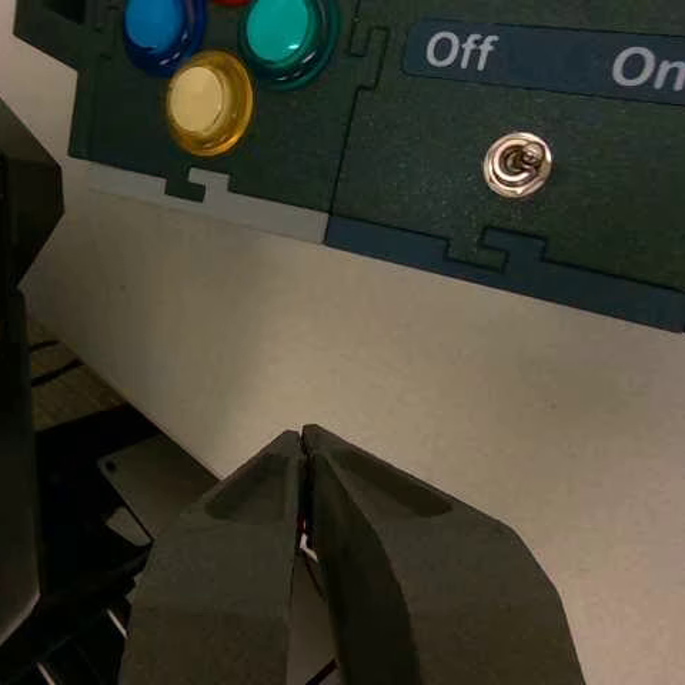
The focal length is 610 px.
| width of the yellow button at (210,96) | 2.8 cm. |
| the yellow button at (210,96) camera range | 18.8 cm. |
